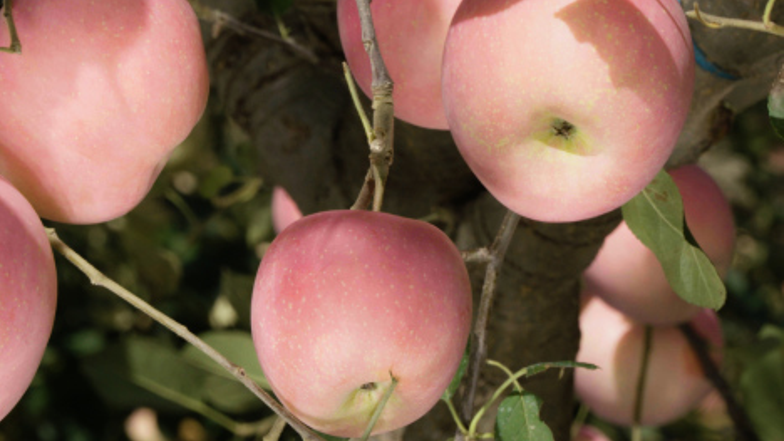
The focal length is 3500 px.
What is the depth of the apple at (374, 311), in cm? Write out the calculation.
Edge pixels: (360, 210), (360, 438)
Real span ≈ 7.3 cm
Apparent span = 438 − 210 = 228 px
Distance = focal length × real span ÷ apparent span = 3500 × 7.3 ÷ 228 = 112.1 cm
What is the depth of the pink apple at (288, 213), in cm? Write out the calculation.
Edge pixels: (279, 186), (279, 233)
Real span ≈ 2.1 cm
Apparent span = 233 − 186 = 47 px
Distance = focal length × real span ÷ apparent span = 3500 × 2.1 ÷ 47 = 156.4 cm
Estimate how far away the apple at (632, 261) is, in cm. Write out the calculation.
Edge pixels: (710, 176), (621, 312)
Real span ≈ 6.9 cm
Apparent span = √((710 − 621)² + (312 − 176)²) = 163 px
Distance = focal length × real span ÷ apparent span = 3500 × 6.9 ÷ 163 = 148.2 cm
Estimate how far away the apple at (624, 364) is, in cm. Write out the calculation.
Edge pixels: (577, 356), (722, 356)
Real span ≈ 6.9 cm
Apparent span = 722 − 577 = 145 px
Distance = focal length × real span ÷ apparent span = 3500 × 6.9 ÷ 145 = 166.6 cm
